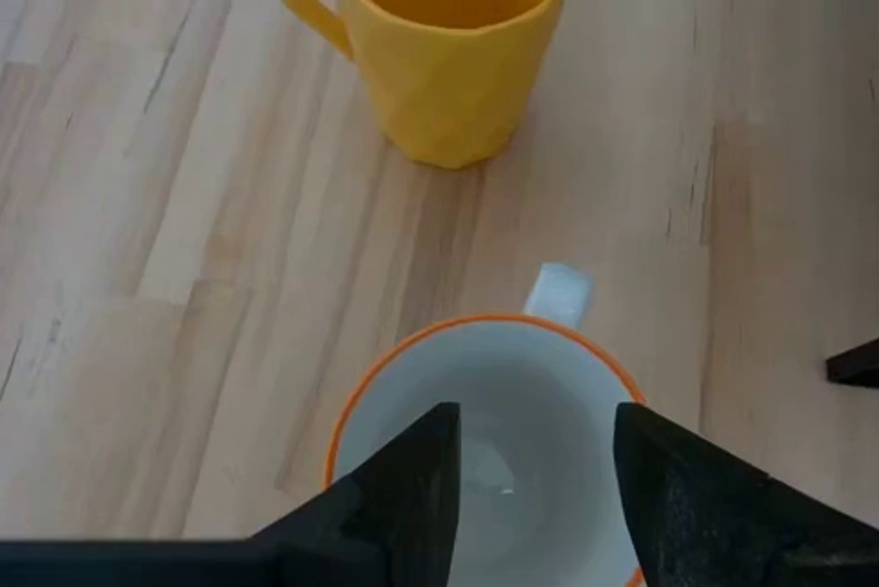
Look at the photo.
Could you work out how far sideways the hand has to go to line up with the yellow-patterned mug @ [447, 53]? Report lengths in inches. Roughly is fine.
left 1 inch
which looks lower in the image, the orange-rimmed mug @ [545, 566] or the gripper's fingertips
the orange-rimmed mug @ [545, 566]
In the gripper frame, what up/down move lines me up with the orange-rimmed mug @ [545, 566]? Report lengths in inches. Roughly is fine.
down 2 inches
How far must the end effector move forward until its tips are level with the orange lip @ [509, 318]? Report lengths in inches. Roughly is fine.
2 inches
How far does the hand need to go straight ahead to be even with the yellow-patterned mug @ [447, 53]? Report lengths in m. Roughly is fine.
0.12 meters
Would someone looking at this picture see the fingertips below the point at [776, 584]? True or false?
false
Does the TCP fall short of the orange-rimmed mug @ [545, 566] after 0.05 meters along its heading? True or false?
false
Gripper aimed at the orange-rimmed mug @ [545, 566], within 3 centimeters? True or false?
false
